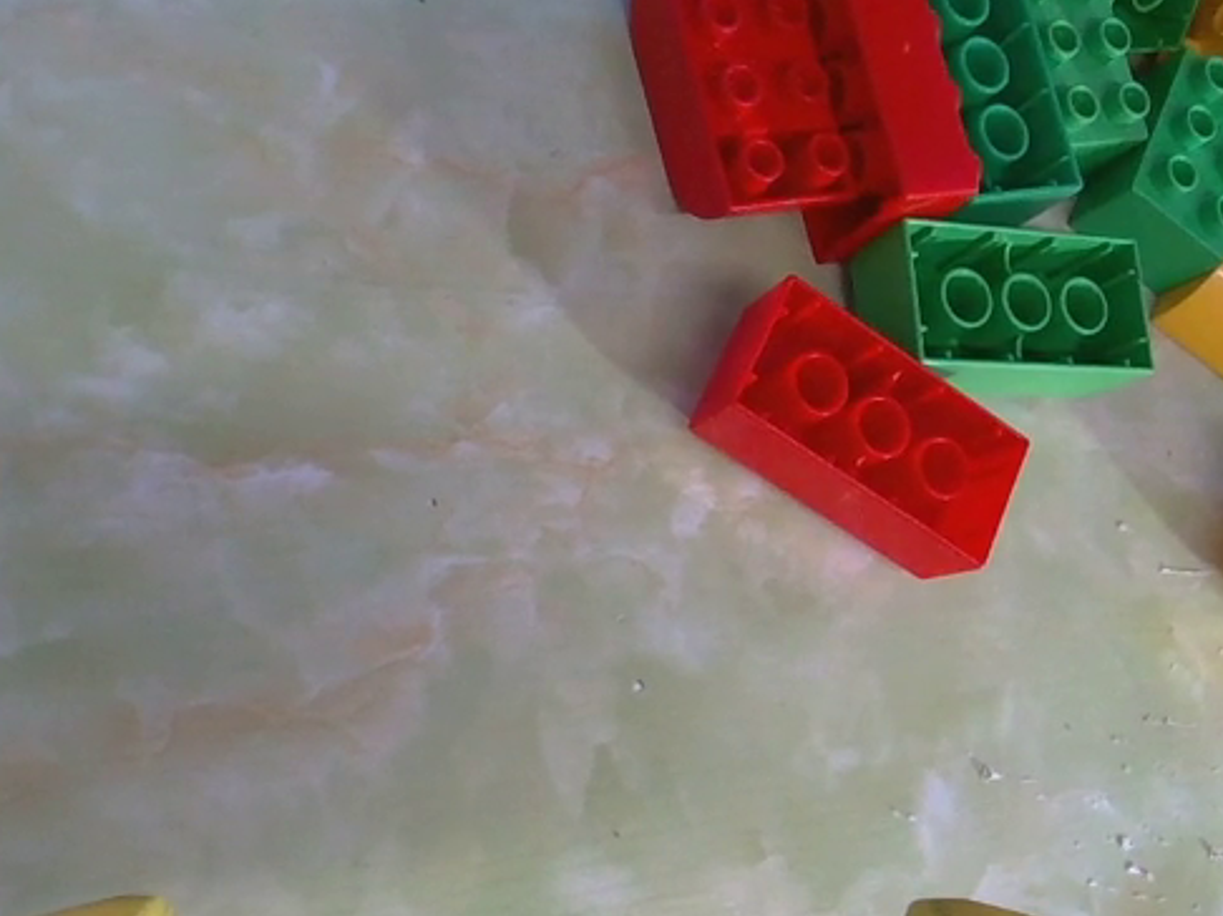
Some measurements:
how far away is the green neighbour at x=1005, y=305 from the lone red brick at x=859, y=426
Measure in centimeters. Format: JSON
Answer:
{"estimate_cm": 4.5}
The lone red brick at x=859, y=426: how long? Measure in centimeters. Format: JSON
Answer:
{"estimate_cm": 6.6}
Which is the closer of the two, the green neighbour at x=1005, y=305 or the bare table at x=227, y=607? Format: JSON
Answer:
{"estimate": "bare table"}
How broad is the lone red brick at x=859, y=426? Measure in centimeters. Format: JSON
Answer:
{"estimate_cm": 3.6}
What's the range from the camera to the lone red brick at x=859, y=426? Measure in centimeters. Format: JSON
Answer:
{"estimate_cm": 20.2}
